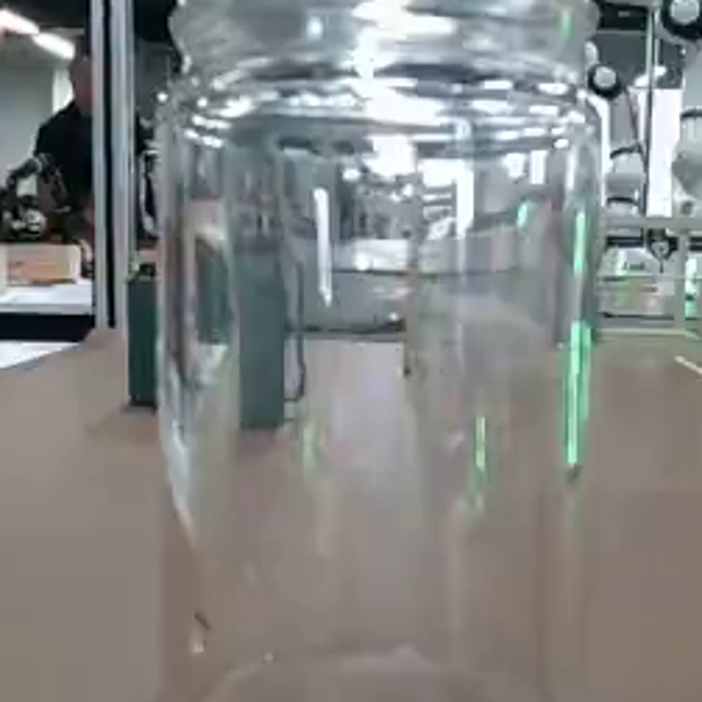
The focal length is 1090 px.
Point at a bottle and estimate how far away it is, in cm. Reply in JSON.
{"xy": [380, 157], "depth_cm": 10.1}
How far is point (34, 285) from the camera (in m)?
2.53
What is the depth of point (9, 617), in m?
0.38
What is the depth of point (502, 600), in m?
0.11
